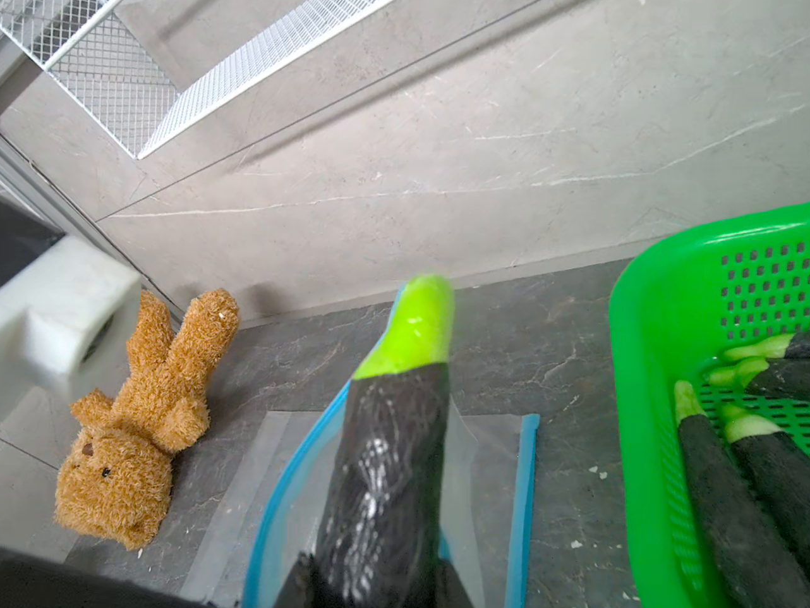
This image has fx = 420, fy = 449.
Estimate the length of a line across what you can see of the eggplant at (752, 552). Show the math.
True span: about 3.6 cm
Edges: (719, 573), (779, 536)
Span in the image = sqrt((779 - 719)^2 + (573 - 536)^2) = 70 px
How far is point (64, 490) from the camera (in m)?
0.48
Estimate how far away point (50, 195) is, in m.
0.62
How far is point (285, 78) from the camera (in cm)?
42.1
